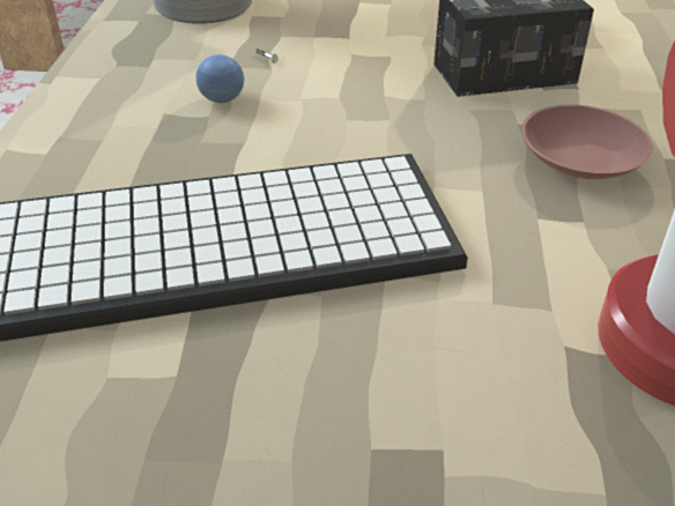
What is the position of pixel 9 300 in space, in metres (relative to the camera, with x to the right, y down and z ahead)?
(-0.198, 0.029, 0.474)

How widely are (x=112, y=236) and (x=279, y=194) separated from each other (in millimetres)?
119

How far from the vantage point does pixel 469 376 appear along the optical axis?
0.45m

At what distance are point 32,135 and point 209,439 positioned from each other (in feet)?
1.17

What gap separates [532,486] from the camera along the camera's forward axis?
394 mm

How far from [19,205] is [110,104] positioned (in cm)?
17.0

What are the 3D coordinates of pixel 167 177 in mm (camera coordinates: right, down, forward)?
(-133, -60, 602)

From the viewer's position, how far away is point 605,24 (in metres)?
0.83

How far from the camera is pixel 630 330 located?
16.96 inches

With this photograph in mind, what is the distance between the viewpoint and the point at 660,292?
428mm

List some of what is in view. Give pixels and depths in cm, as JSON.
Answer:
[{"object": "ball", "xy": [220, 79], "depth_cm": 66.1}, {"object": "box", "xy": [511, 37], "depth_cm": 67.4}, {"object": "bowl", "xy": [586, 141], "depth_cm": 63.9}, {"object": "keyboard", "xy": [171, 250], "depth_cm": 51.3}]

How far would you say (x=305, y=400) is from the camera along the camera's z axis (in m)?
0.44

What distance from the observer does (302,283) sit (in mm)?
493

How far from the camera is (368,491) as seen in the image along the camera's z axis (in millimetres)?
393

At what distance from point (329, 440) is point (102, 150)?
1.115ft
